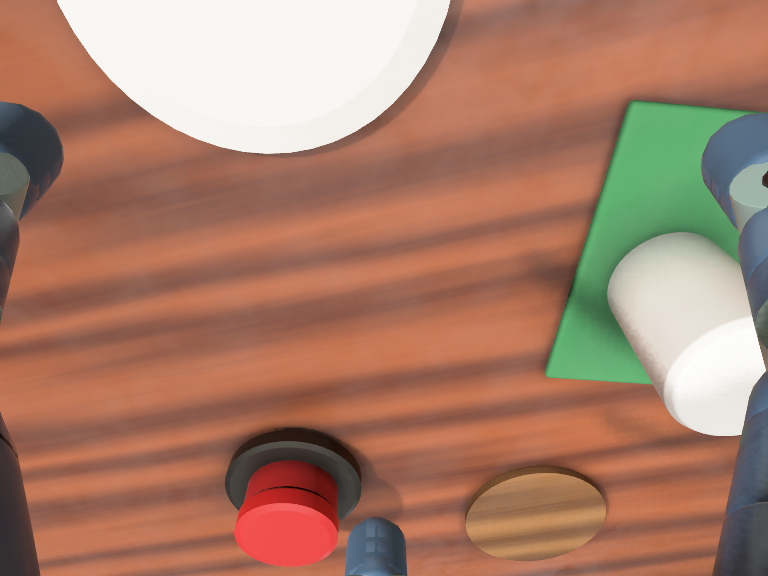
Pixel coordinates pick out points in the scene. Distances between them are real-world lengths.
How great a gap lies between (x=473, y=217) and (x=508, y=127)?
0.173 ft

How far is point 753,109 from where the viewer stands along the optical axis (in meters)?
0.291

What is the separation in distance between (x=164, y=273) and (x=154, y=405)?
109 mm

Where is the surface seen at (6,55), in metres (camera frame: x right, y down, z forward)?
(-0.181, -0.111, 0.274)

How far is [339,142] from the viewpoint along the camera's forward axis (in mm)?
298

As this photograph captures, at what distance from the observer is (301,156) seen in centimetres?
30.2

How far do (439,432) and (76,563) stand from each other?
0.341 m

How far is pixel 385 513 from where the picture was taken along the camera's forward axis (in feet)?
1.505

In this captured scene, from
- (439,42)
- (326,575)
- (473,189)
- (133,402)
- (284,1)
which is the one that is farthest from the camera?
(326,575)

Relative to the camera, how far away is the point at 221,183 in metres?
0.309

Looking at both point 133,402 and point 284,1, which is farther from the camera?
point 133,402

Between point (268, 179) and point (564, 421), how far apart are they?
10.39 inches

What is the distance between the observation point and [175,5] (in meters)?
0.252

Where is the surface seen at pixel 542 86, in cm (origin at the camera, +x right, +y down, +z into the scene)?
(7.9, -10.0, 28.4)

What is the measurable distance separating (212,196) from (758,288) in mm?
280

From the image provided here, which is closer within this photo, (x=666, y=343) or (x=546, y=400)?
(x=666, y=343)

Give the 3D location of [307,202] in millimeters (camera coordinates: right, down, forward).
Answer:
(-42, -47, 316)

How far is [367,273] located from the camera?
13.39 inches

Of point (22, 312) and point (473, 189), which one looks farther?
point (22, 312)

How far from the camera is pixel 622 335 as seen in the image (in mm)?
358

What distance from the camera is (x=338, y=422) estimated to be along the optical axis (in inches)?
15.94

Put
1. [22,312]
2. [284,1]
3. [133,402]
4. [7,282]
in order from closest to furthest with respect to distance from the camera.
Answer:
[7,282]
[284,1]
[22,312]
[133,402]

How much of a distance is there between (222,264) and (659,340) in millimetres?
239
